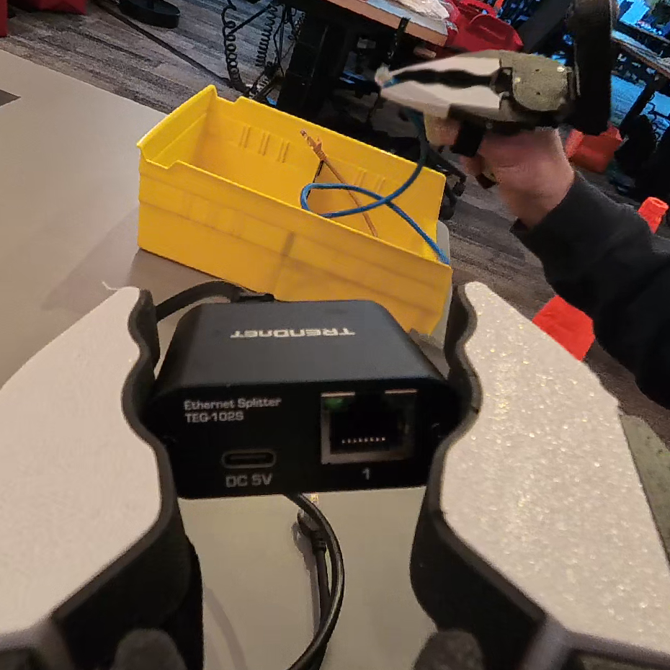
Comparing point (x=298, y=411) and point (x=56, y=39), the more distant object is point (x=56, y=39).
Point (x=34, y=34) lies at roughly 2721 mm from the camera.
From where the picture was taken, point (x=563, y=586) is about 66 mm away.
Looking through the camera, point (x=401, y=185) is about 668 mm away.
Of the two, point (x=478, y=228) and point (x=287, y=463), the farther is point (x=478, y=228).
